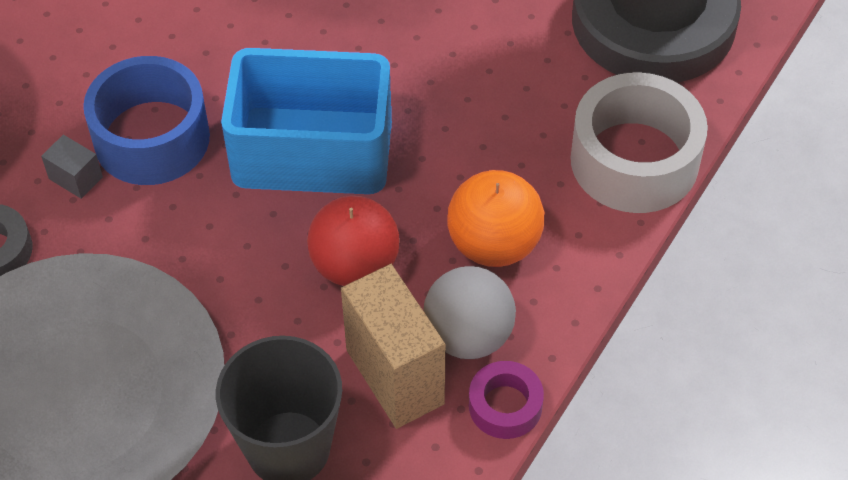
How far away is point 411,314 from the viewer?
108.1 cm

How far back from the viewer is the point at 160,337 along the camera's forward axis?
1.164 m

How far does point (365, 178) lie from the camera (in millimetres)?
1228

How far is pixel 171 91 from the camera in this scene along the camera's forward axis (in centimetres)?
128.2

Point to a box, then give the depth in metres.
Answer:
(394, 345), 1.067 metres

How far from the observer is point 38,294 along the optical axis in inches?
46.42

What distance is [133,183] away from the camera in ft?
4.103

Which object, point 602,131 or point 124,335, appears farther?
point 602,131

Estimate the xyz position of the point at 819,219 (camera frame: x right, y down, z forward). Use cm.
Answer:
(57.3, -3.0, 230.2)

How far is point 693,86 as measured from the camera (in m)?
1.305

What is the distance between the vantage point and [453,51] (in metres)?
1.327

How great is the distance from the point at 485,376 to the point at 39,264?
1.129ft

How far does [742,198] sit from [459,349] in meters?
1.285

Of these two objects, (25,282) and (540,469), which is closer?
(25,282)

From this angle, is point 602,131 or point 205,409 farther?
point 602,131

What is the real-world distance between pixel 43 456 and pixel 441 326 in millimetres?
294

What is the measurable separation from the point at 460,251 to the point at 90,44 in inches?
14.99

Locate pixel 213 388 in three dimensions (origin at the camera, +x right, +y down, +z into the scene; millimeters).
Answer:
(-149, 105, 1127)
